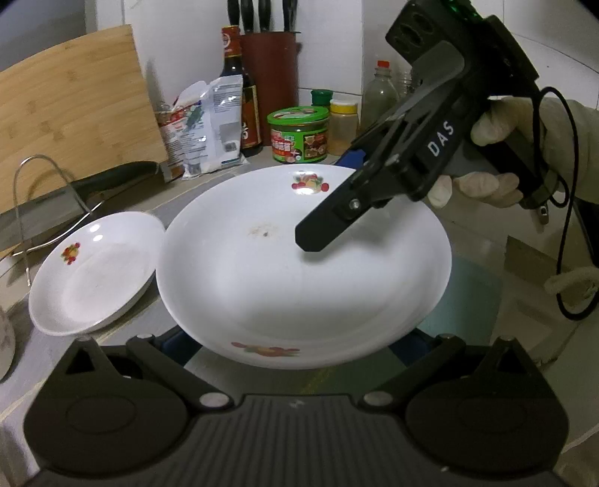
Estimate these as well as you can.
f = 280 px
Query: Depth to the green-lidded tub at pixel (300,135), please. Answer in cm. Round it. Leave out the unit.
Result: 41
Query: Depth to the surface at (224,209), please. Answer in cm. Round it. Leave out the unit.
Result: 20
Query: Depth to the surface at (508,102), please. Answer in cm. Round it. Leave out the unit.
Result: 12
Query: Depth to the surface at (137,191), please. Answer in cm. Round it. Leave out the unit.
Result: 41
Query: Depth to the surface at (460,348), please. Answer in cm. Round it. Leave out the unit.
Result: 8
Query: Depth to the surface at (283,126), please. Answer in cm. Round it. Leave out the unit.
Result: 41
